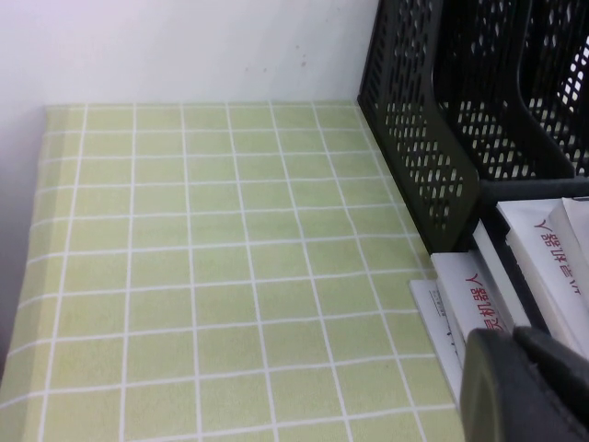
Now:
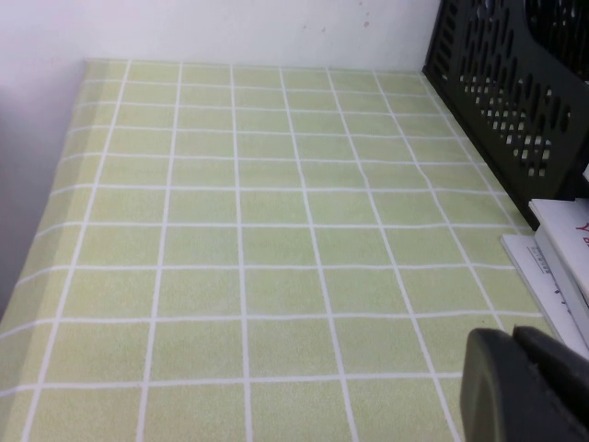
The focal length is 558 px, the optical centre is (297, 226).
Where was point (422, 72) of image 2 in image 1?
[357, 101]
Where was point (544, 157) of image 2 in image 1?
[445, 214]
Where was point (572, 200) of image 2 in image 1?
[466, 251]
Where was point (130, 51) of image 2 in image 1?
[86, 97]
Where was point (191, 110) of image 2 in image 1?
[147, 161]
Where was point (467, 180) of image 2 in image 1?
[387, 224]
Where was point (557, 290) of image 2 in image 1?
[449, 332]
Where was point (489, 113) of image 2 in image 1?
[406, 161]
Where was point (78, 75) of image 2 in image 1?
[39, 120]
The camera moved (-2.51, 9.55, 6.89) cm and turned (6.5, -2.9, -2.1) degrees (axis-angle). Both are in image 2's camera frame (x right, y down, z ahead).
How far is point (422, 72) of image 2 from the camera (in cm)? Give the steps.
Match in image 1: (357, 101)
Lens distortion: small
With the camera's turn undone = (357, 101) rotated by (-6.5, 2.9, 2.1) degrees = (388, 168)
Shift in y = 168 - 72 = 96 px
Pixels from centre = 168 - 226 = -58 px
Depth = (focal length * move down - pixels from centre * move ahead) / shift = (558 * 9.55 - (-58) * 6.89) / 96 = (5328.9 - (-399.62)) / 96 = 5728.52 / 96 = 59.7 cm
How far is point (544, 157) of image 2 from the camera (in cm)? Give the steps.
Match in image 1: (445, 214)
Lens distortion: small
With the camera's turn undone = (445, 214) rotated by (-6.5, 2.9, 2.1) degrees = (476, 284)
Shift in y = 284 - 157 = 127 px
Pixels from centre = 284 - 226 = 58 px
Depth = (focal length * move down - pixels from centre * move ahead) / shift = (558 * 9.55 - 58 * 6.89) / 127 = (5328.9 - 399.62) / 127 = 4929.28 / 127 = 38.8 cm
